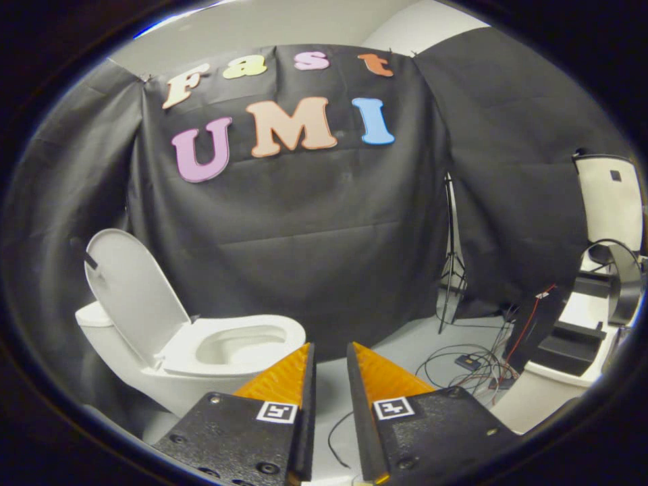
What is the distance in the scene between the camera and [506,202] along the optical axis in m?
0.598

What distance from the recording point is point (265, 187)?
30.06 inches

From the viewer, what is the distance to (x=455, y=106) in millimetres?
659

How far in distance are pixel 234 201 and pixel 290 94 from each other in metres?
0.588

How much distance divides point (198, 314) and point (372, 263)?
776mm

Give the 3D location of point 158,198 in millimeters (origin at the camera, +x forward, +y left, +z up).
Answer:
(705, 706, 224)

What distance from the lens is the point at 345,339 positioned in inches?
33.84

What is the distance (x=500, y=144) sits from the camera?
541 millimetres

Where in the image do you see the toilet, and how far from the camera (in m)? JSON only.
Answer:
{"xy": [193, 355], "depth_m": 0.362}

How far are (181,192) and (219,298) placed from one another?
1.687ft

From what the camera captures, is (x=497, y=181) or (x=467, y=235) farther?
(x=467, y=235)

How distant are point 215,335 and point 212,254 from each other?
1.269ft

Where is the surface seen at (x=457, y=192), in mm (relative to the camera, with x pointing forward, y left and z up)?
(840, -614, 276)

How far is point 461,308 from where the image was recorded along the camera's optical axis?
0.783 m

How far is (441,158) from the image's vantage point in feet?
2.756

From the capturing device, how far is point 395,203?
0.802 meters
